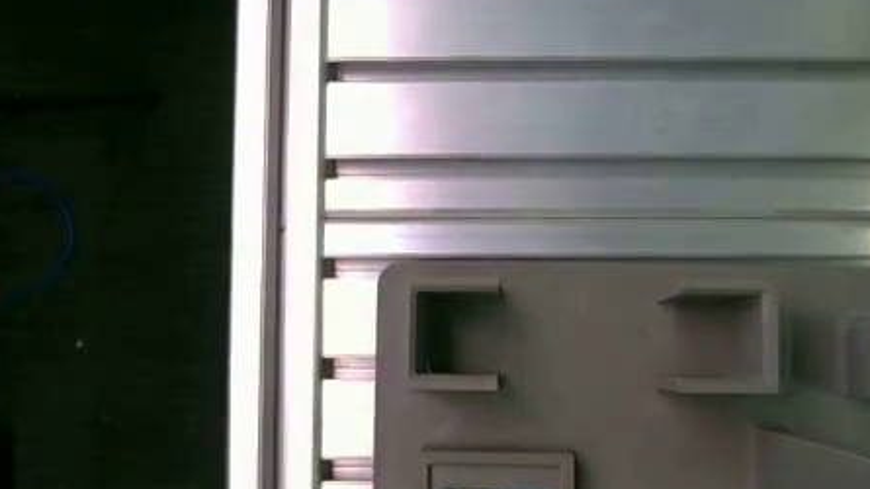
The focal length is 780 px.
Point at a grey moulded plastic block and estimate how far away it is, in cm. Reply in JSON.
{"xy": [509, 472], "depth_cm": 28.7}
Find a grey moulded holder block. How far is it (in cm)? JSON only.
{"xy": [726, 321], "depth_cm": 29.2}
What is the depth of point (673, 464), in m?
0.295
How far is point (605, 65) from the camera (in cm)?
31.3
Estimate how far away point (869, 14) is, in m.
0.309
